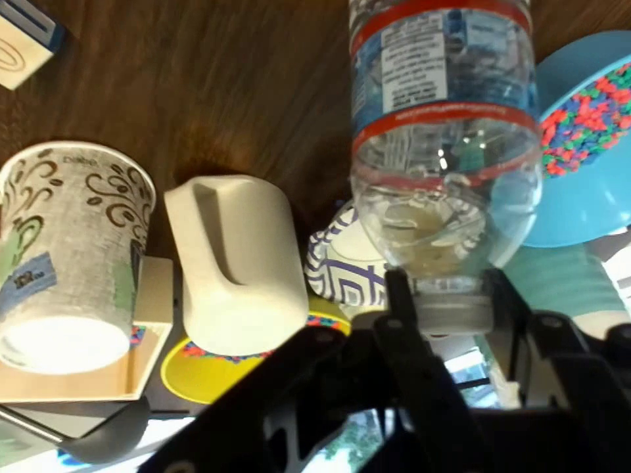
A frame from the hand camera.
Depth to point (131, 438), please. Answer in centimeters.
59.3 centimeters
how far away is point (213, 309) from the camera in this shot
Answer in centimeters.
29.7 centimeters
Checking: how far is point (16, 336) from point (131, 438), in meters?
0.394 meters
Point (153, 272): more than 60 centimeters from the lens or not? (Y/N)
N
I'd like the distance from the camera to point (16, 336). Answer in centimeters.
25.5 centimeters
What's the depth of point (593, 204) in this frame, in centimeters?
36.1 centimeters
